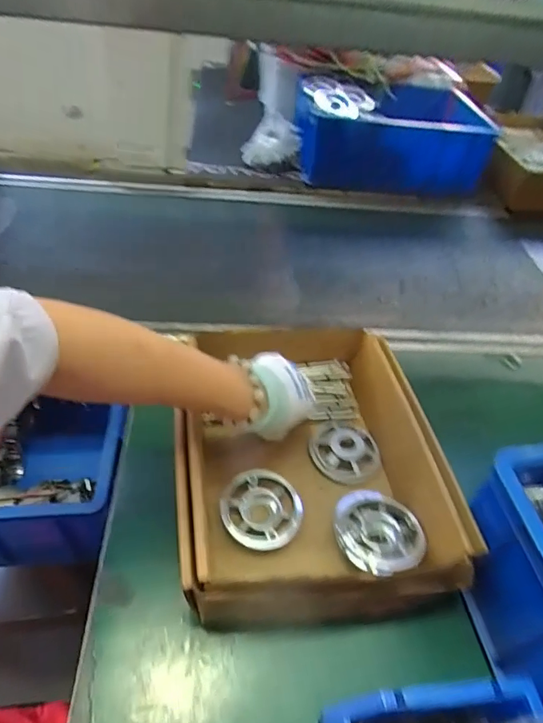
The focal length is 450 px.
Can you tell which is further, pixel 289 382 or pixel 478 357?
pixel 478 357

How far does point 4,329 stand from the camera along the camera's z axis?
0.28 meters

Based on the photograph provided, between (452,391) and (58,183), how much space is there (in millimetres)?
872

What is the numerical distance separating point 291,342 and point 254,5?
1.143ft

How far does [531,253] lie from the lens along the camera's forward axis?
94.4 cm

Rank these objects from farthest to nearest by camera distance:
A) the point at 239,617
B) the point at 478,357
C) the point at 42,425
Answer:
the point at 42,425, the point at 478,357, the point at 239,617

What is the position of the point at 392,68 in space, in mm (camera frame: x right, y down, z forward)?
(298, -721, 1117)

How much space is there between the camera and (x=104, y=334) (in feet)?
1.13

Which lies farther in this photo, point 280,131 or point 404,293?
point 280,131

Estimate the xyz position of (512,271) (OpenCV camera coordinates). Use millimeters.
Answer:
(474, -177, 894)

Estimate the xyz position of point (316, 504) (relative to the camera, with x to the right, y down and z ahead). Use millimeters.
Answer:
(50, 156, 497)

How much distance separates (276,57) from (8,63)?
2.565 ft

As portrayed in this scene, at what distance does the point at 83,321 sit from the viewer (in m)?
0.34

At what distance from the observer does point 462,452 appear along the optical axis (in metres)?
0.69

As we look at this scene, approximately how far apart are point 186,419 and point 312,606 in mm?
195

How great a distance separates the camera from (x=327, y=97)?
37.72 inches

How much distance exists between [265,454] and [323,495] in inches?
3.14

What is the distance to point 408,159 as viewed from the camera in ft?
3.37

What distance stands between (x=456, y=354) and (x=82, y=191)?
2.657ft

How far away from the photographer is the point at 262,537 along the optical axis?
0.44 meters

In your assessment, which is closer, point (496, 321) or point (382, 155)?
point (496, 321)

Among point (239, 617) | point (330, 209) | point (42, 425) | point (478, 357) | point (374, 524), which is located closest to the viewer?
point (239, 617)

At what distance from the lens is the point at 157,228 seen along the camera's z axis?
90.4 centimetres
